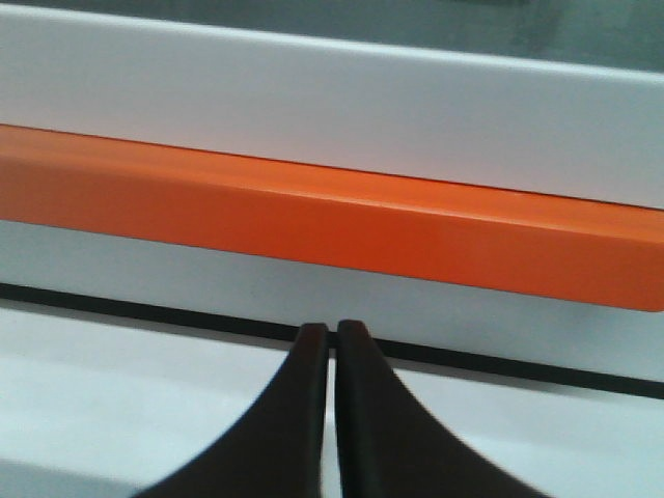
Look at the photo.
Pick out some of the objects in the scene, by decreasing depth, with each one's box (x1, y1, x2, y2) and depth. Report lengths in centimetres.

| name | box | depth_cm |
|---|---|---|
| black strip | [0, 283, 664, 399] | 19.4 |
| white panel | [0, 221, 664, 381] | 18.1 |
| white panel | [0, 302, 664, 498] | 17.0 |
| white panel | [0, 5, 664, 209] | 14.7 |
| orange bar | [0, 126, 664, 311] | 14.2 |

